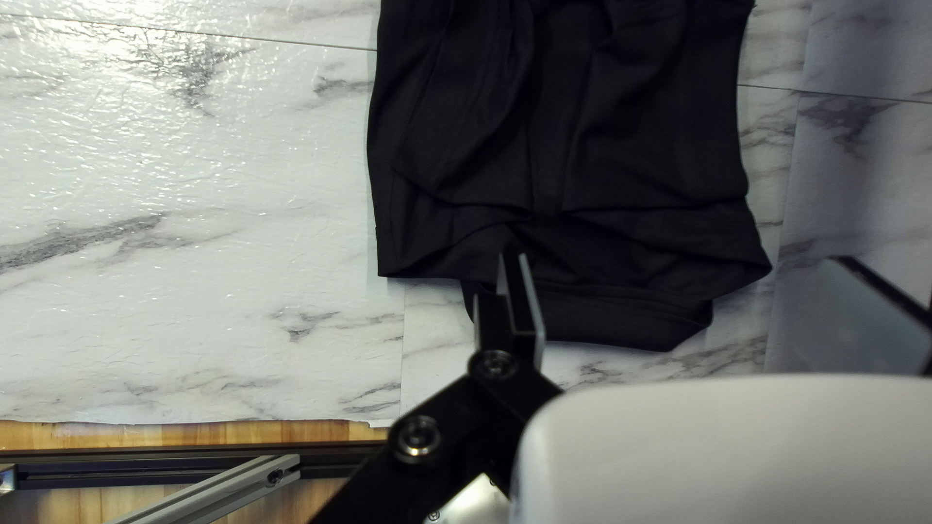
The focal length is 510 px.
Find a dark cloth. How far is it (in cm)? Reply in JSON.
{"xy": [555, 153], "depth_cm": 37.4}
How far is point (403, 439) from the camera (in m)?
0.094
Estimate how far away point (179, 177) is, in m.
0.351
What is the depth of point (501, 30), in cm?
35.0
